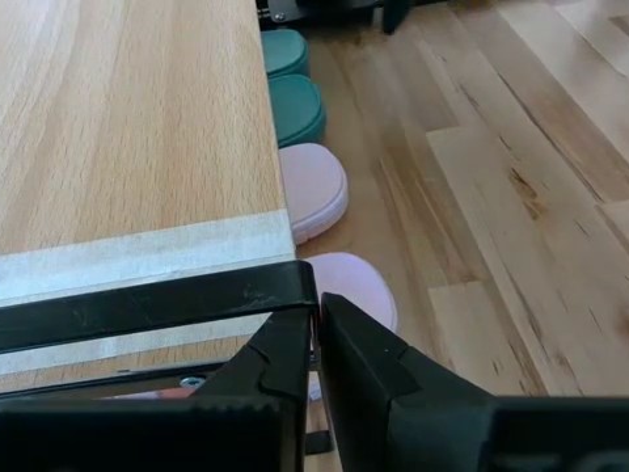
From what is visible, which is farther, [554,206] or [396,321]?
[554,206]

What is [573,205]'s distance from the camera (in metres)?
0.322

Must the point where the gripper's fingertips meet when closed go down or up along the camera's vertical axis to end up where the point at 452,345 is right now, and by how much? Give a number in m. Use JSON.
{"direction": "down", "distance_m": 0.047}

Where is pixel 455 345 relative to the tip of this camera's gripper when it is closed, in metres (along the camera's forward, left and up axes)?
(0.155, -0.084, -0.047)

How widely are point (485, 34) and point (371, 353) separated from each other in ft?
1.585

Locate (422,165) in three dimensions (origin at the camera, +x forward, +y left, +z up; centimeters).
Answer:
(35.5, -8.7, 5.7)

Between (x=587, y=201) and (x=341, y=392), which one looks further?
(x=587, y=201)

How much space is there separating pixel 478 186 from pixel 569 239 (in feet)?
0.235

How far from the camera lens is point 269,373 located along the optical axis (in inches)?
2.51

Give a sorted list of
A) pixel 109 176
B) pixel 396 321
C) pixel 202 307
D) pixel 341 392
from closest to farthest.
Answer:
pixel 341 392
pixel 202 307
pixel 109 176
pixel 396 321

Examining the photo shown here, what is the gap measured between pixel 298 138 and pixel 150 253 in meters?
0.229

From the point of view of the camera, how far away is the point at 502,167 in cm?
34.9

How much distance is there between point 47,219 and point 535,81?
42.4 centimetres

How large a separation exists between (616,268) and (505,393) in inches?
4.75

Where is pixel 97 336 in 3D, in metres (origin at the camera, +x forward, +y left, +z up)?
(0.105, 0.056, -0.026)

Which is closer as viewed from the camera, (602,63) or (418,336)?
(418,336)

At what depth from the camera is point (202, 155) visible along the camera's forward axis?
161mm

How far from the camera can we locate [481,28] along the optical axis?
469 mm

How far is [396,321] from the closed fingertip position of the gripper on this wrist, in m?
0.154

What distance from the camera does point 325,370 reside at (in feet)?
0.307

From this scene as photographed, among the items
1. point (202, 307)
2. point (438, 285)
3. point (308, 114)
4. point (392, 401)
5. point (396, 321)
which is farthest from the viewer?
point (308, 114)

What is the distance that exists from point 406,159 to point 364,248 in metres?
0.097

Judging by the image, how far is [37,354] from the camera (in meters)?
0.105

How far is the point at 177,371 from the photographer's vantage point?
0.103 m

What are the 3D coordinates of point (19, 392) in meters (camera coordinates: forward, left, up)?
(0.100, 0.074, -0.039)

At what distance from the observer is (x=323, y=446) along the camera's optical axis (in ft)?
0.768

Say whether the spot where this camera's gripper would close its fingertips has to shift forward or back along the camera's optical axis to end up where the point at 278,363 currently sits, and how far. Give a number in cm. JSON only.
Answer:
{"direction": "back", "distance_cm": 4.3}
